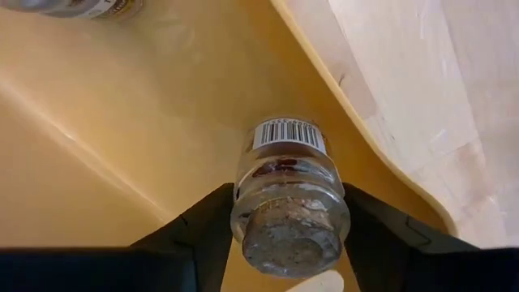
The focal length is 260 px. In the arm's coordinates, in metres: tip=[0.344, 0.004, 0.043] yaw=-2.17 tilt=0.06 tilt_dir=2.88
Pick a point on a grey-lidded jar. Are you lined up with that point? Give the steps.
Grey-lidded jar: pixel (290, 213)
Where the gripper would land: (286, 191)
Error right in the picture ≈ -0.003 m
Error up in the picture ≈ 0.015 m (measured in the arm's xy plane; from this camera angle, the point appears below the landing spot)
Picture right, in the arm's axes = (cos(yaw), sin(yaw)) = (cos(-2.17), sin(-2.17)) = (-0.564, -0.826)
Picture up, in the arm's axes = (-sin(yaw), cos(yaw)) = (0.826, -0.564)
Move = error right * picture right + error up * picture up = -0.003 * (-0.564, -0.826) + 0.015 * (0.826, -0.564) = (0.014, -0.006) m
Target = tip + move = (0.344, 0.004) + (0.014, -0.006) = (0.358, -0.002) m
Distance to move = sqrt(0.014^2 + (-0.006)^2) = 0.015 m
Lined up (within 0.02 m)? 0.015 < 0.02, so yes
